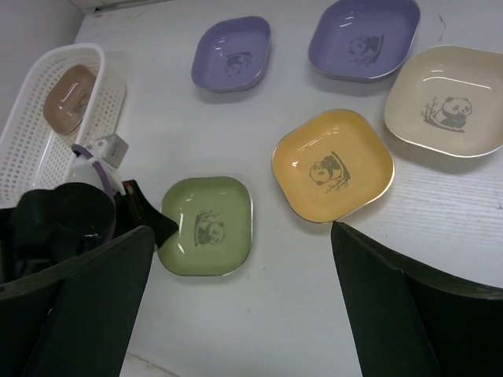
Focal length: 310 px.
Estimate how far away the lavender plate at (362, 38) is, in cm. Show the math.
True span ≈ 14.1 cm
Edge pixels: (311, 40), (412, 40)
Apparent span = 412 − 311 = 101 px
Distance from the camera = focal length × true span ÷ apparent span = 310 × 14.1 ÷ 101 = 43.3 cm
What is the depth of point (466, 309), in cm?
5.5
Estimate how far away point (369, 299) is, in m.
0.10
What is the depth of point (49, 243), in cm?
25.7
